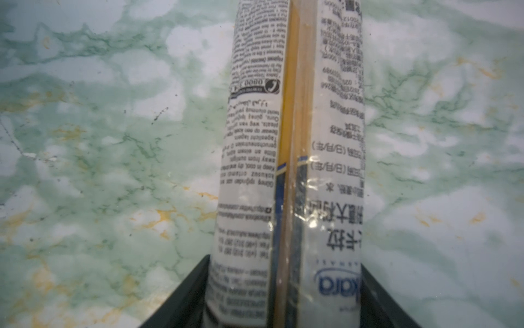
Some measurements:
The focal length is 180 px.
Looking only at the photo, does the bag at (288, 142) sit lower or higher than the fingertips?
Higher
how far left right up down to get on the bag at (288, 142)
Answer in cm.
Right: 0.6 centimeters; up: 6.0 centimeters
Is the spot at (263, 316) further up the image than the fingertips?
No
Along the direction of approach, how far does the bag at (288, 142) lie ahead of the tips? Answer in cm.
0.8 centimeters
